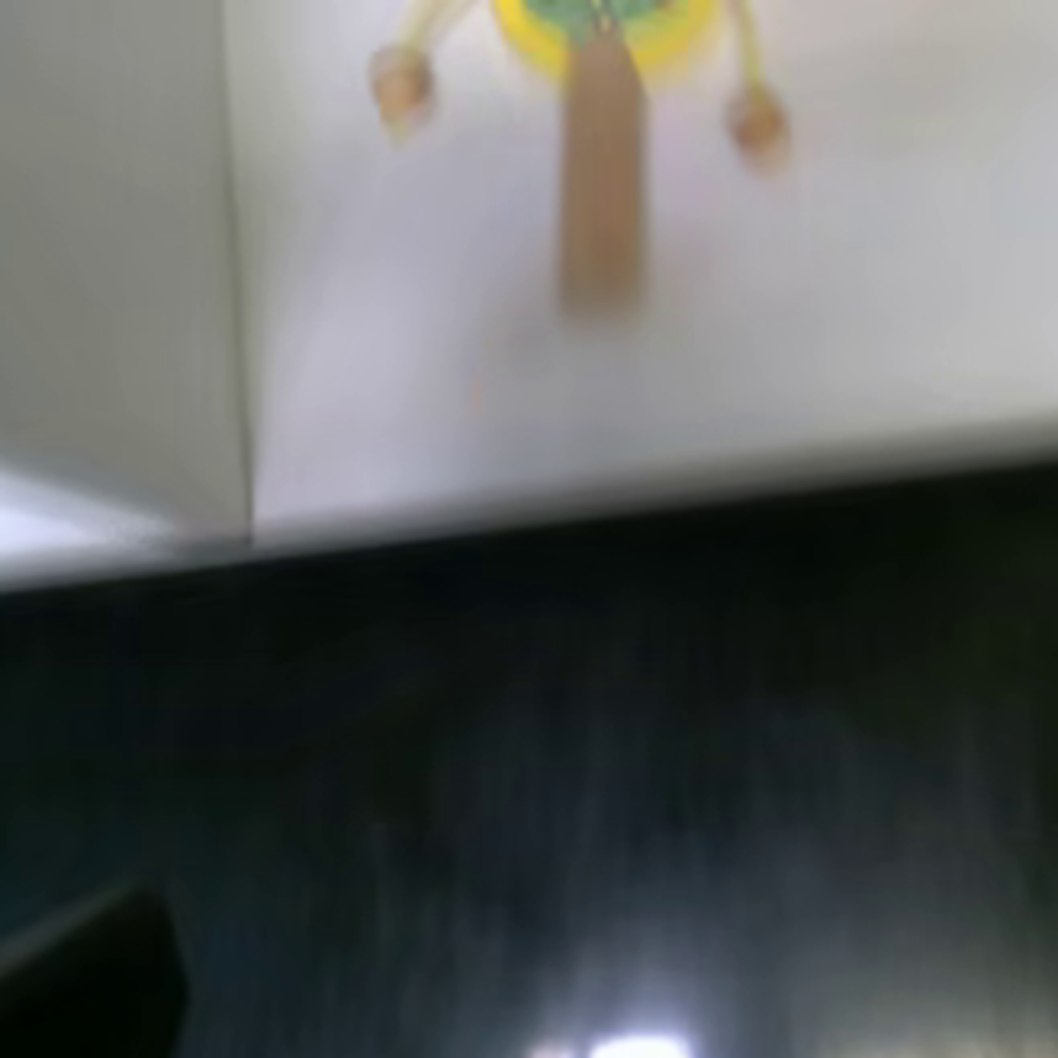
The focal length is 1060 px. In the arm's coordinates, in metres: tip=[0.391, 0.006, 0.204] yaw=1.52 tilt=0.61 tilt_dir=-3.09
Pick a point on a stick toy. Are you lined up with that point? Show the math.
Stick toy: pixel (593, 130)
Going straight down, the gripper lands at: (738, 778)
Error right in the picture ≈ -0.031 m
Error up in the picture ≈ 0.141 m
Picture right, in the arm's axes = (cos(yaw), sin(yaw)) = (cos(1.52), sin(1.52)) = (0.051, 0.999)
Picture up, in the arm's axes = (-sin(yaw), cos(yaw)) = (-0.999, 0.051)
Move = error right * picture right + error up * picture up = -0.031 * (0.051, 0.999) + 0.141 * (-0.999, 0.051) = (-0.142, -0.024) m
New position = tip + move = (0.391, 0.006) + (-0.142, -0.024) = (0.249, -0.018) m
Distance to move = sqrt((-0.142)^2 + (-0.024)^2) = 0.144 m
Lined up (within 0.02 m)? 0.144 >= 0.02, so no
